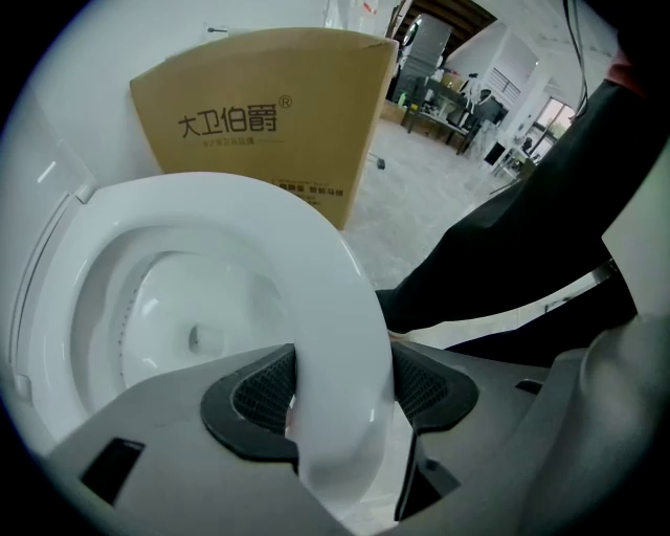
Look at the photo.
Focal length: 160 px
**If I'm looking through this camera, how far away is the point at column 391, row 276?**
around 60.0 centimeters

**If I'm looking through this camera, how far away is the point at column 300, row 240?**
around 9.4 centimeters

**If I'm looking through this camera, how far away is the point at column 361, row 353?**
around 7.4 centimeters

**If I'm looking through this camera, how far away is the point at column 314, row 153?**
around 38.5 centimeters

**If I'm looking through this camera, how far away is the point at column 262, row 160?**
around 39.6 centimeters

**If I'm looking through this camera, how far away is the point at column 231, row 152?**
around 36.1 centimeters

